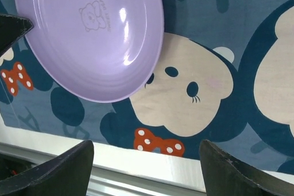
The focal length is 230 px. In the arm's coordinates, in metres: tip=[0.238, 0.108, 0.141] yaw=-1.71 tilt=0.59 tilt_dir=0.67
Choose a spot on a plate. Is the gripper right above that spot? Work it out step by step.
Plate: at (89, 30)
Spot straight below the gripper: (196, 83)
Error right in the image ≈ -0.139 m
Error up in the image ≈ 0.047 m
Image right, in the arm's axes = (cos(yaw), sin(yaw)) = (cos(-1.71), sin(-1.71)) = (-0.139, -0.990)
Image up, in the arm's axes = (-sin(yaw), cos(yaw)) = (0.990, -0.139)
Move = error right * image right + error up * image up = -0.139 * (-0.139, -0.990) + 0.047 * (0.990, -0.139) = (0.066, 0.131) m
New position = tip + move = (0.238, 0.108) + (0.066, 0.131) = (0.304, 0.239) m
Distance to move = sqrt(0.066^2 + 0.131^2) = 0.147 m
Lined up (within 0.02 m)? 0.147 >= 0.02, so no
